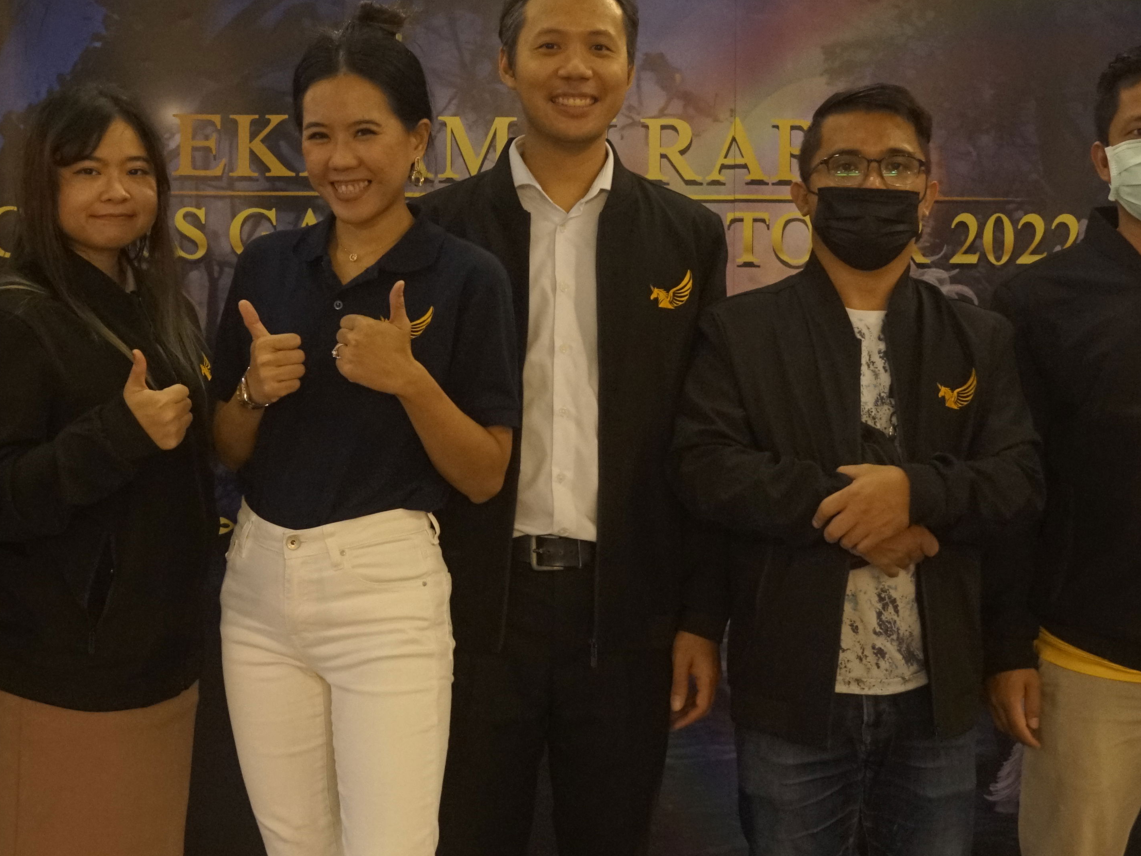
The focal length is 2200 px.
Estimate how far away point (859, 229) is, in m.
2.884
